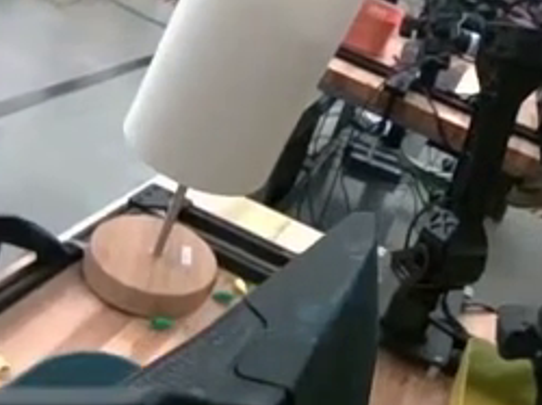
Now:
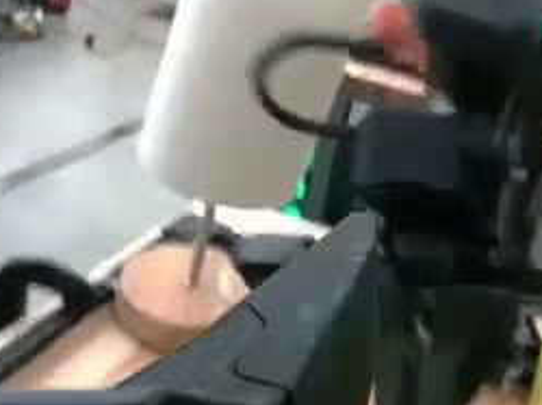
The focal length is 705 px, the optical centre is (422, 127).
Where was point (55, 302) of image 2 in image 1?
[25, 261]
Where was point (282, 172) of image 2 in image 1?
[256, 163]
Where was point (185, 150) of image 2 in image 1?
[170, 134]
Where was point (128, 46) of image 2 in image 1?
out of view
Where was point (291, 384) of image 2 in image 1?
on the gripper
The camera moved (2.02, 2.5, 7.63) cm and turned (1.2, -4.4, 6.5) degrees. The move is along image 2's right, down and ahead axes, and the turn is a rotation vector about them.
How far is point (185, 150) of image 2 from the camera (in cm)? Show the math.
Same point in image 1: (170, 134)
Lens distortion: small
With the camera's turn undone = (170, 134) rotated by (-1.2, 4.4, -6.5) degrees = (232, 173)
Disparity in x = 232 − 185 = 47 px
Pixels from centre = 232 − 422 = -190 px
Depth = (focal length × move right − pixels from centre × move ahead) ÷ disparity = (705 × 2.02 − (-190) × 7.63) ÷ 47 = (1424.1 − (-1449.7)) ÷ 47 = 2873.8 ÷ 47 = 61.1 cm
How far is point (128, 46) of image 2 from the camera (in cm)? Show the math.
Same point in image 1: out of view, so can't triangulate
Depth by eye ≈ 435.8 cm
